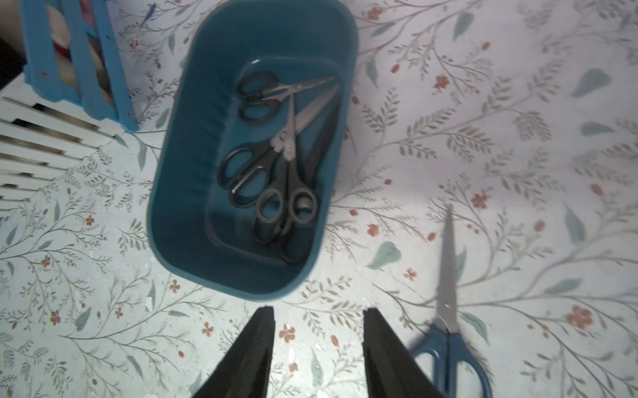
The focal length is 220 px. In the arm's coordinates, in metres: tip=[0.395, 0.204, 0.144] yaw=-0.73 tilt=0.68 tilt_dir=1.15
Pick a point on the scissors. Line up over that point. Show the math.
Scissors: pixel (444, 344)
Spot straight below the gripper: (349, 275)
Gap right in the picture ≈ 0.078 m
Gap up in the picture ≈ -0.048 m
Picture right, in the arm's axes = (cos(yaw), sin(yaw)) = (cos(-0.73), sin(-0.73)) = (0.745, -0.667)
Picture up, in the arm's axes = (-sin(yaw), cos(yaw)) = (0.667, 0.745)
Move = gap right · picture right + gap up · picture up = 0.078 · (0.745, -0.667) + (-0.048) · (0.667, 0.745) = (0.026, -0.088) m
New position = tip + move = (0.395, 0.204) + (0.026, -0.088) = (0.421, 0.116) m
Distance to move = √(0.026² + (-0.088)²) = 0.092 m
Lined up before moving (within 0.02 m)? 0.092 ≥ 0.02, so no
